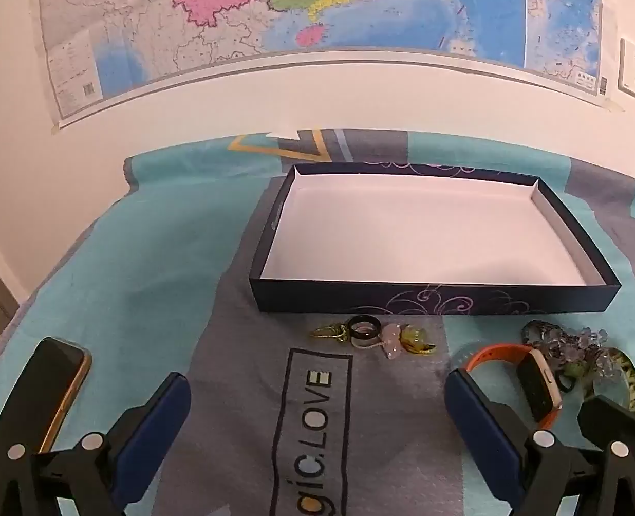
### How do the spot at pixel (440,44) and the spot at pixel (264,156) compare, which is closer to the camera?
The spot at pixel (440,44).

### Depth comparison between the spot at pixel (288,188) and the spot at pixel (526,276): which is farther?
The spot at pixel (288,188).

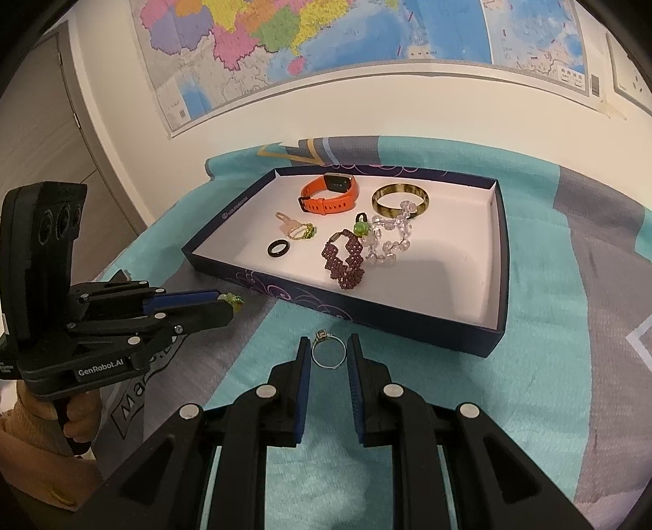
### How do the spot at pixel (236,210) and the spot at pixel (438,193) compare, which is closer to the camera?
The spot at pixel (438,193).

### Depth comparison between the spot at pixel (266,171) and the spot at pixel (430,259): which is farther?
The spot at pixel (266,171).

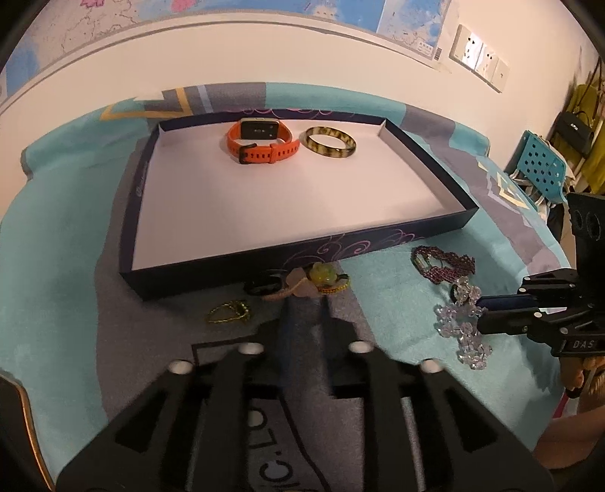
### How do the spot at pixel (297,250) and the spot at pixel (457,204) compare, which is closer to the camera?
The spot at pixel (297,250).

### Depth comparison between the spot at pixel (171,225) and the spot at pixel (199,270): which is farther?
The spot at pixel (171,225).

